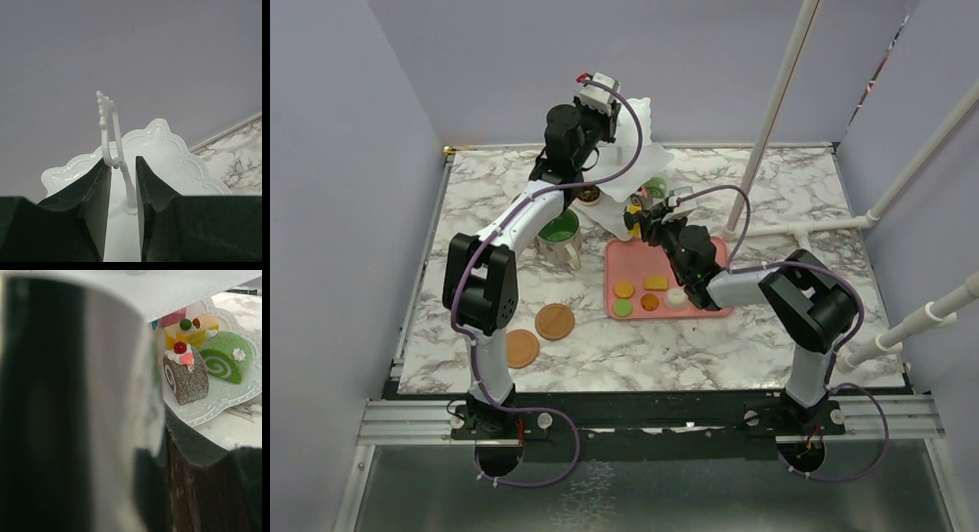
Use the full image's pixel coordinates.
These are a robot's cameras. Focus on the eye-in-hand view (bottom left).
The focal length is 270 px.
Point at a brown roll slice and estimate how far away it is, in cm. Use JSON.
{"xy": [186, 377], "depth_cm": 28.0}
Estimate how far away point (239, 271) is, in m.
0.226
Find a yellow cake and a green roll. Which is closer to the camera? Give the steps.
Yellow cake: pixel (191, 329), depth ≈ 33.1 cm
Green roll: pixel (226, 359), depth ≈ 29.2 cm
Depths: 29.2 < 33.1
Answer: green roll
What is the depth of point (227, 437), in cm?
27.6
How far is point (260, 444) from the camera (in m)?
0.268
